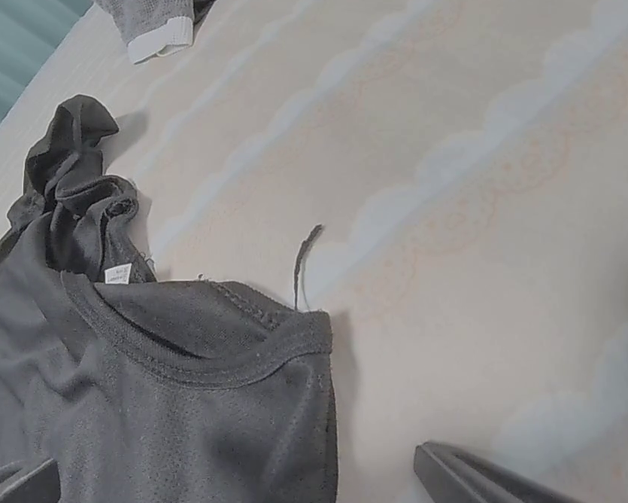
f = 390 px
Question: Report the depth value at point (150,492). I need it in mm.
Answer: ~117 millimetres

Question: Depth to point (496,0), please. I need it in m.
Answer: ~0.142 metres

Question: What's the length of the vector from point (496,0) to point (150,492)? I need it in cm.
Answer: ~23.2 centimetres

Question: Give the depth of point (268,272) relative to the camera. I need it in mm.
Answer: ~140 millimetres

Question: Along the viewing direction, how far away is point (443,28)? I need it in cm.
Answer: ~15.0 centimetres

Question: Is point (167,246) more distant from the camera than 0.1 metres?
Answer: yes

